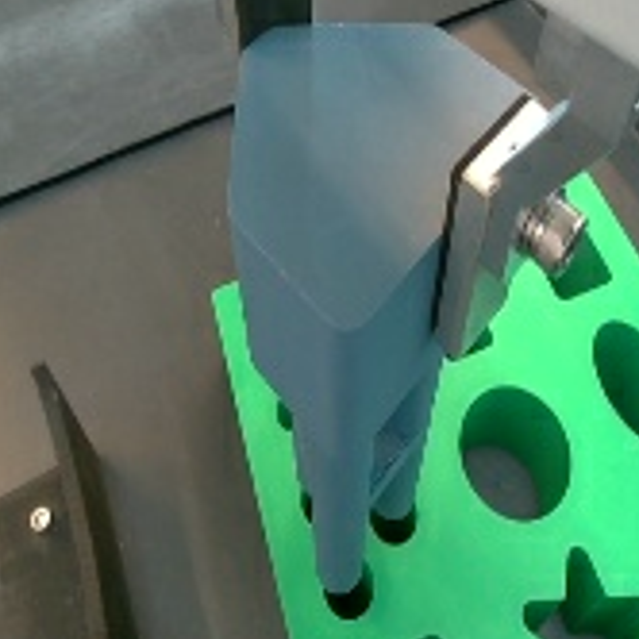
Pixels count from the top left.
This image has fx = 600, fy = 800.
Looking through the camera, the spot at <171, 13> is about 43.6 cm away.
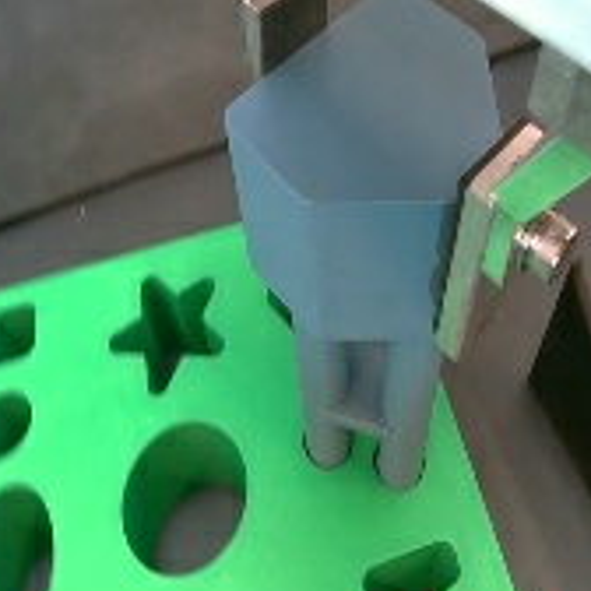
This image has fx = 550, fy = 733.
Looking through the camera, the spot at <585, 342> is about 24.8 cm away.
